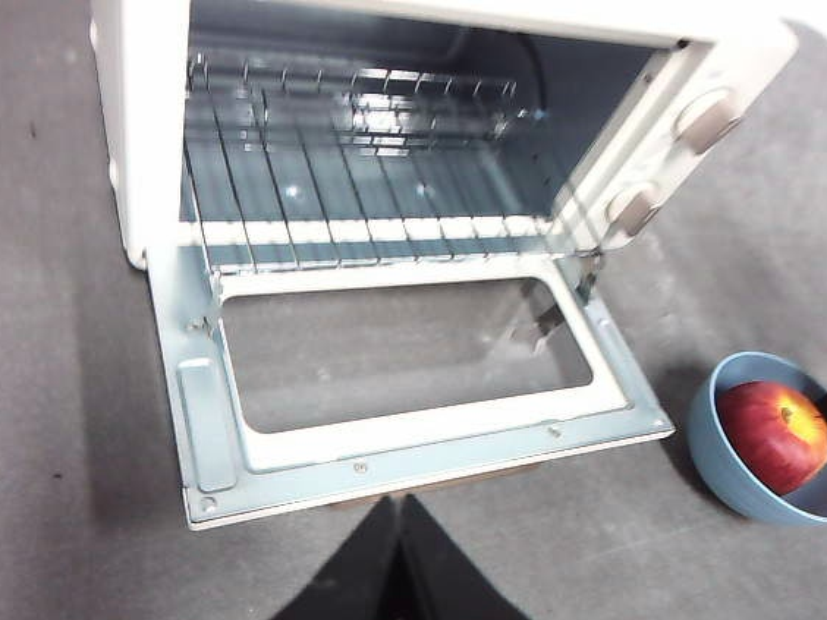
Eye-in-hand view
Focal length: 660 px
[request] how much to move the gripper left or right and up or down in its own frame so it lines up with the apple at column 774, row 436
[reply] It's 23.1 cm to the right and 12.2 cm down in the gripper's frame.
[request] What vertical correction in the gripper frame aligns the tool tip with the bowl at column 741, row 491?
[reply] For the arm to point straight at the bowl at column 741, row 491, its up/down shift in the end effector's frame is 15.5 cm down.
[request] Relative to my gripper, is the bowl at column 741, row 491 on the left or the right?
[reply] Right for the bowl at column 741, row 491.
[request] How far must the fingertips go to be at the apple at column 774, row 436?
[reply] 37.2 cm from the fingertips.
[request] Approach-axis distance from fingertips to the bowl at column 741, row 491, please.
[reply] Close to 25.4 cm.
